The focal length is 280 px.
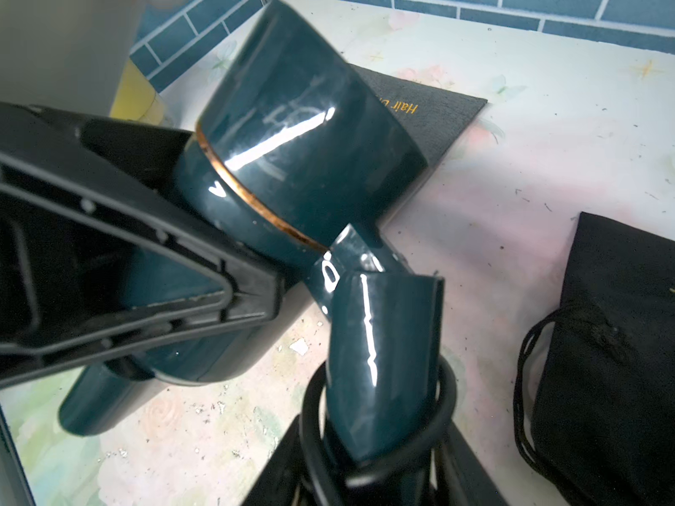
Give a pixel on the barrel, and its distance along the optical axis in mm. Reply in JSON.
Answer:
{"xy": [306, 131], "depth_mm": 73}

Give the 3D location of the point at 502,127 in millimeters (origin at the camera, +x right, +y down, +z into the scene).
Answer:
(191, -134, 314)

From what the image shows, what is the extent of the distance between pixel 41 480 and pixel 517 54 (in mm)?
668

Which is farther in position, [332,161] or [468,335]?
[468,335]

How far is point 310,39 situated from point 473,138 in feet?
1.007

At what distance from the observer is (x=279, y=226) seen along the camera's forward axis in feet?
0.262

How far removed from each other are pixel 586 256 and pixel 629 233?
0.163ft

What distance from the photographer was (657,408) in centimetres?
12.0

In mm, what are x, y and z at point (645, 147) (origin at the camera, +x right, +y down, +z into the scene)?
(305, -98, 255)

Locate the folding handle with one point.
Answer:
[380,350]

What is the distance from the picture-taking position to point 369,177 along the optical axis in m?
0.078

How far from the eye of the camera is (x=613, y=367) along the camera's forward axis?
13.8 cm

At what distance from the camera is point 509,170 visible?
285mm

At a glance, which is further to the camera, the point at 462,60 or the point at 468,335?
the point at 462,60

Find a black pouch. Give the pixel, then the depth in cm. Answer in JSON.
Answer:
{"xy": [657, 350], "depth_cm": 13.3}

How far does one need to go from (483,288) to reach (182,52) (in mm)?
684

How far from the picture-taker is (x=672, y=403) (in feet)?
0.388

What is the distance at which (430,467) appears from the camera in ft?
0.211

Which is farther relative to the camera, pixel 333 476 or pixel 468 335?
pixel 468 335

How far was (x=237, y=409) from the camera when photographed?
0.823 ft

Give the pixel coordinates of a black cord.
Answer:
(448,393)
